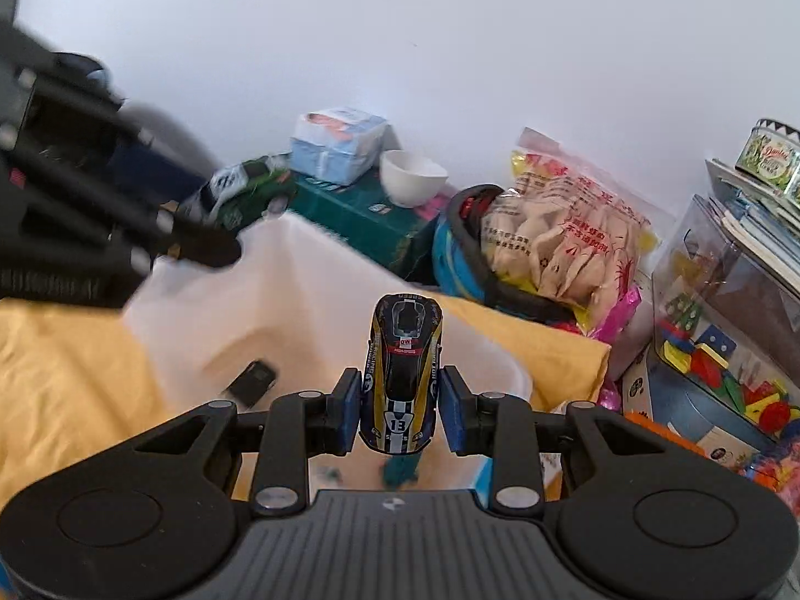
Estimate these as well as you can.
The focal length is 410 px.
> Would moving the green toy car left or right bring it to the horizontal centre of the image?
right
> Imagine the robot picked up the small white bowl at <412, 179> and placed it at the yellow cloth at <60, 385>. Would it have moved the object closer to the camera or farther from the camera?
closer
> In the picture, is the translucent white plastic bin at <295, 305> further left or further right than the yellow cloth at <60, 385>?
right
> Which way must the yellow cloth at <60, 385> move to reach the small white bowl at <412, 179>, left or right?
right
> In the camera image, is the translucent white plastic bin at <295, 305> up or down from the small white bowl at <412, 179>?
down
> To bring the yellow cloth at <60, 385> over to the small white bowl at <412, 179>, does the robot need to move it down or up in the image?
up
> In the camera image, is the yellow cloth at <60, 385> up or down from the green toy car?
down
> Is the small white bowl at <412, 179> thinner than 20 centimetres across? (yes/no)
yes
